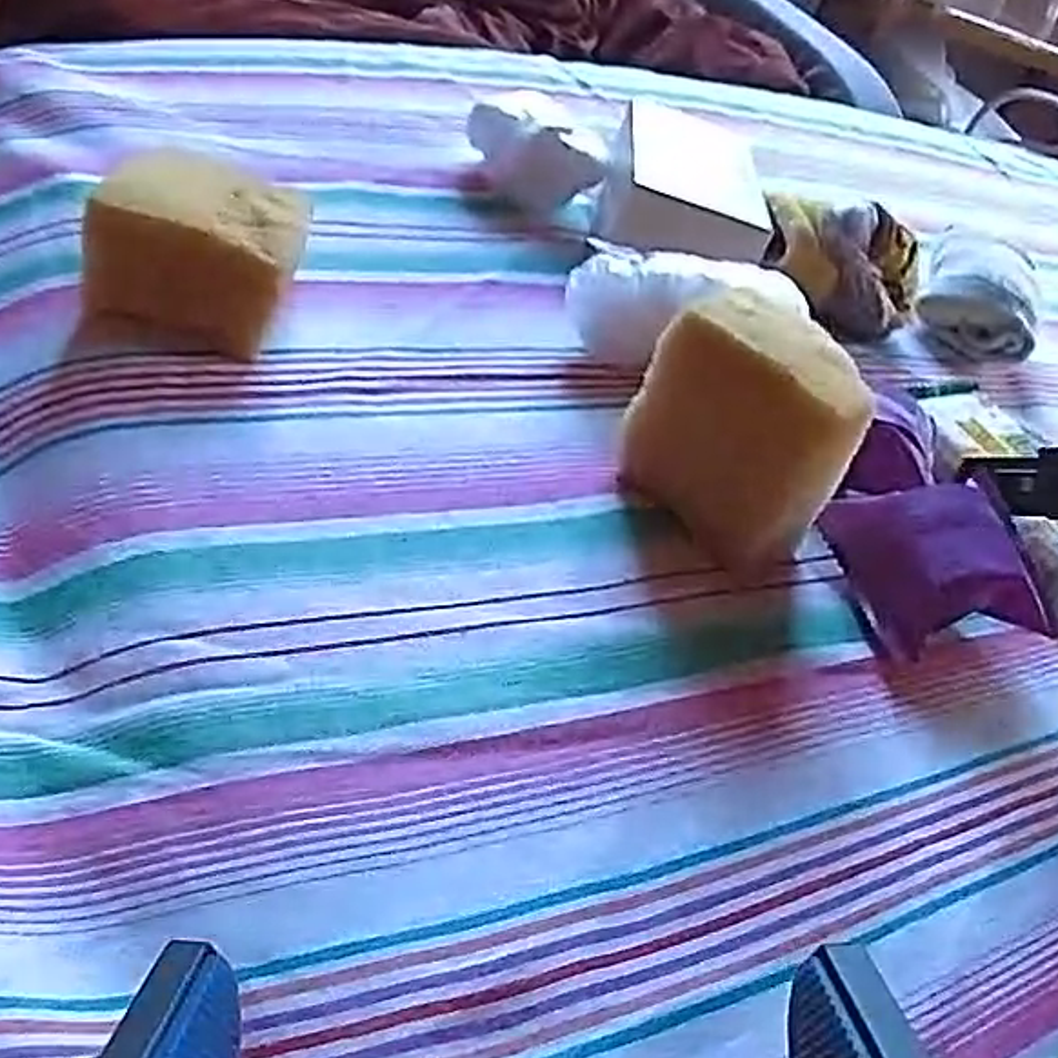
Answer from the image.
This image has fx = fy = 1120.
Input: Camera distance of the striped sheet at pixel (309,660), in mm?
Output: Somewhere near 240 millimetres.
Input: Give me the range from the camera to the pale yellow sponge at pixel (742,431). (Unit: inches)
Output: I'd say 10.8 inches.
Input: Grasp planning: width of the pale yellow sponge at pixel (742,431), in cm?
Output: Just about 5.7 centimetres.
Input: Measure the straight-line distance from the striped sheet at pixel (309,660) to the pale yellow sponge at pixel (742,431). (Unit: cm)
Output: They're about 12.2 centimetres apart.
